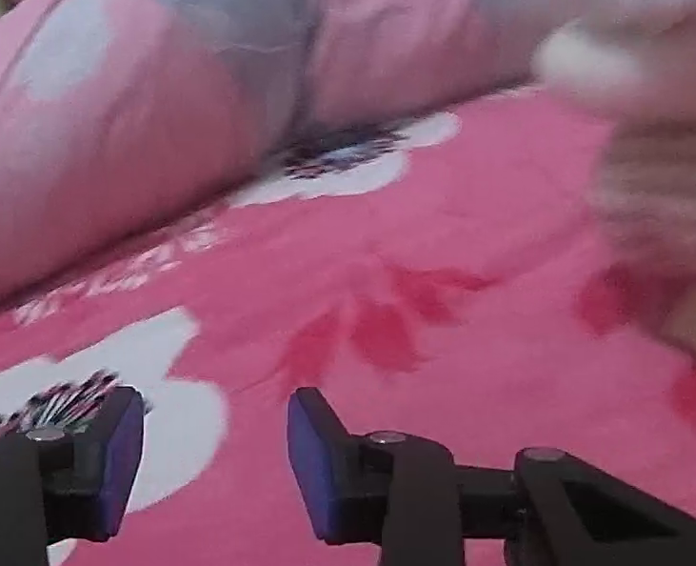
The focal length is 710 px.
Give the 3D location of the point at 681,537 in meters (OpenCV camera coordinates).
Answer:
(0.040, 0.029, 0.073)

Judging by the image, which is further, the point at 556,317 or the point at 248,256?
the point at 248,256

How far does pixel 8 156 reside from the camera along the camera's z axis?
504mm

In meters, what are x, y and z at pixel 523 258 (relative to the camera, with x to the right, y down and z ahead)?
(0.101, -0.013, 0.402)

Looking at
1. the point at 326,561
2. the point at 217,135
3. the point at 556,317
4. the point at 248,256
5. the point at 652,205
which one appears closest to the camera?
the point at 326,561

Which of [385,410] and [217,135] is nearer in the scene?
[385,410]

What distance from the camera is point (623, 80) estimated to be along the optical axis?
0.269 m

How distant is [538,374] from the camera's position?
0.313 metres

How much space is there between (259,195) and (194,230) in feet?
0.223

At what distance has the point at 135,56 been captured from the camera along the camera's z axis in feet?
1.765

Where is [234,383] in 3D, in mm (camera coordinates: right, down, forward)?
(-59, 53, 369)

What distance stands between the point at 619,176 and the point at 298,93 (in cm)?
40.4

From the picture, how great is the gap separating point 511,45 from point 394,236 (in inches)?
13.26

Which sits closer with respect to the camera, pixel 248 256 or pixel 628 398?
pixel 628 398

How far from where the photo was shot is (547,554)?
0.073 meters

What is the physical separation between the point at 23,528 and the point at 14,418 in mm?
361

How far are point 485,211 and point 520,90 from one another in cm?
26.0

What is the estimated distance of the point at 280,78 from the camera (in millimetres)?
625

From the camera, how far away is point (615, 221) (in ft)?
1.068

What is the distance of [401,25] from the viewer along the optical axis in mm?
653

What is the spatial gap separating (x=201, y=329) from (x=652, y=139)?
0.279 metres

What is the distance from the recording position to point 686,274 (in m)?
0.321

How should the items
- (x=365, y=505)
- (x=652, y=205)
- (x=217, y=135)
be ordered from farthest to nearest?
(x=217, y=135) > (x=652, y=205) > (x=365, y=505)
